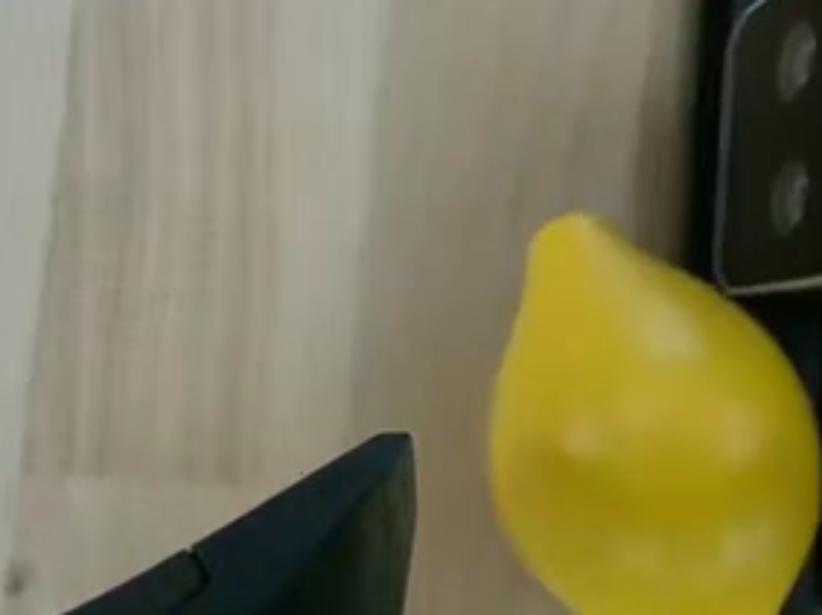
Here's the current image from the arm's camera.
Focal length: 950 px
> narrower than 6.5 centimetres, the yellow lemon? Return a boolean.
true
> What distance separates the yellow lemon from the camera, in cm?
11.3 centimetres
